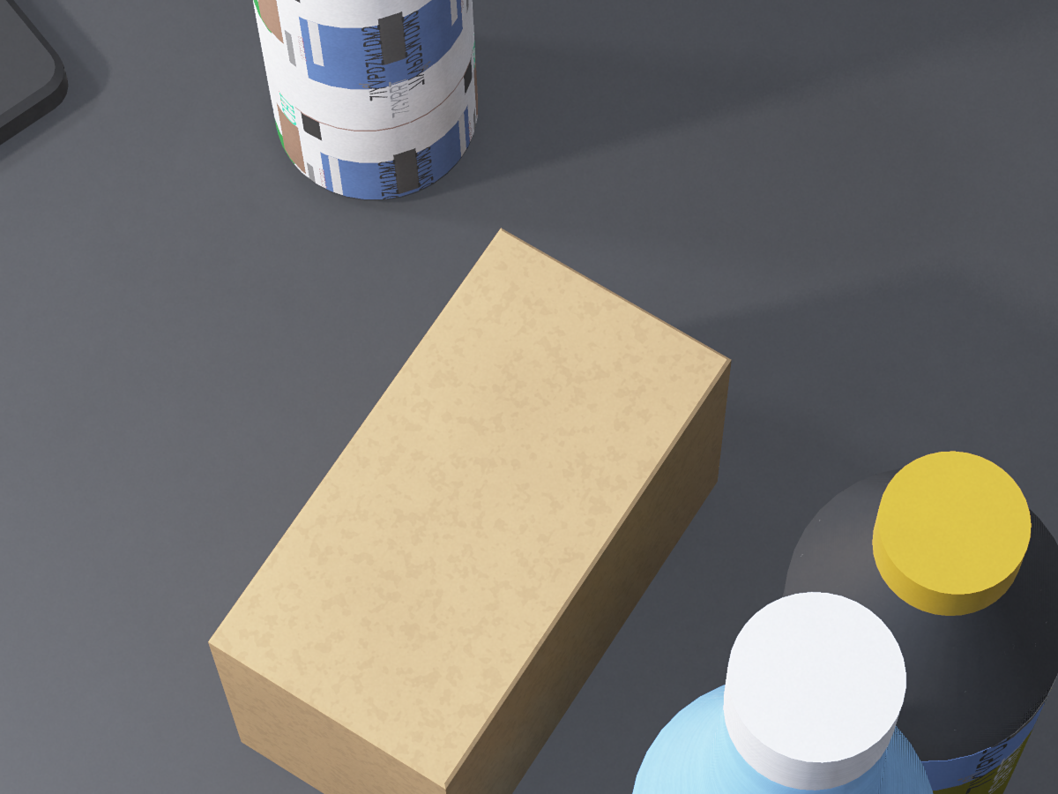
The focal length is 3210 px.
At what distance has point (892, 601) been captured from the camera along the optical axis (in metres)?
0.645

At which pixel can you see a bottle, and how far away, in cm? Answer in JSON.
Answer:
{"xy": [949, 605], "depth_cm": 63.1}

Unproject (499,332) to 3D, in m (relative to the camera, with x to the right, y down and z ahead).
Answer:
(-0.007, -0.015, 0.732)

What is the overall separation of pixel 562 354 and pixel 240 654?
0.330 ft

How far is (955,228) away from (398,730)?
0.732 feet

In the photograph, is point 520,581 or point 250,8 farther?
point 250,8

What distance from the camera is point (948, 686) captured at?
0.654 metres

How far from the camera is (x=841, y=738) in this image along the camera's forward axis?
1.759 feet

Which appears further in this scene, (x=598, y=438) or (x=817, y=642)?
(x=598, y=438)

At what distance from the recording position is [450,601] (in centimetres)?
70.8

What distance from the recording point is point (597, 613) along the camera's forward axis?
2.447ft

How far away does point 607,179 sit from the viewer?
83.4cm

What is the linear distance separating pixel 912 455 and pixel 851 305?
4.3 centimetres

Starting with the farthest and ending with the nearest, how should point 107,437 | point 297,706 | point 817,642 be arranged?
1. point 107,437
2. point 297,706
3. point 817,642

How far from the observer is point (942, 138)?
0.838 metres

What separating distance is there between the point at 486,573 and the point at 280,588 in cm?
4.6

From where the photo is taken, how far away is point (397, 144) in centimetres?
80.1

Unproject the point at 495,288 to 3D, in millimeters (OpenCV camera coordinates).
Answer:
(-8, -25, 737)
